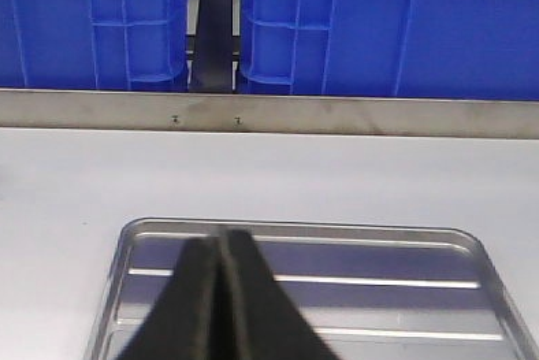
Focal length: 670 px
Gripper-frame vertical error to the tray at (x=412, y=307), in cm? Down: 17.5 centimeters
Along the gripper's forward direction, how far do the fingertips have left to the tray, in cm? Roughly 22.1 centimeters
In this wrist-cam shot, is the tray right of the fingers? Yes
